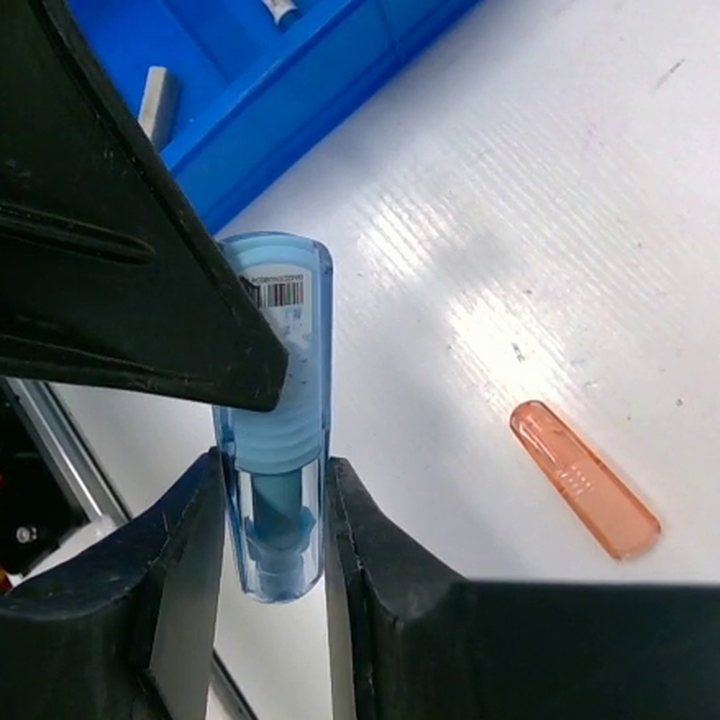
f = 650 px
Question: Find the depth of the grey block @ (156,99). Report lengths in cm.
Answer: 38.3 centimeters

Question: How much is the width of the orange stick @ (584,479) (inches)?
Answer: 1.0 inches

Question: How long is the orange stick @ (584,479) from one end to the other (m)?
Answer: 0.087 meters

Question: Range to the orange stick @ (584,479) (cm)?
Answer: 30.3 centimeters

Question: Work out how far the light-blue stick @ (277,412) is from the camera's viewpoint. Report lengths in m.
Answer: 0.129 meters

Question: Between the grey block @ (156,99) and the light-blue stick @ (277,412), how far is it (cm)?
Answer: 32.1 centimeters

